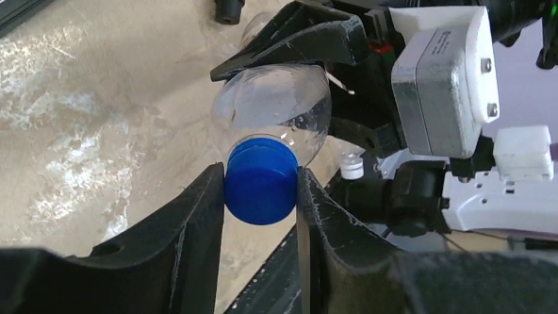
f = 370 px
**Starting a slow downward pan at the top of the picture, which would a viewer see before the other: the bottle at (271, 111) or the round blue plastic screw cap at (259, 190)?**
the bottle

**If a level laser beam moves downward across the image from its top, which of the round blue plastic screw cap at (259, 190) or the bottle at (271, 111) does it cross first?**
the bottle

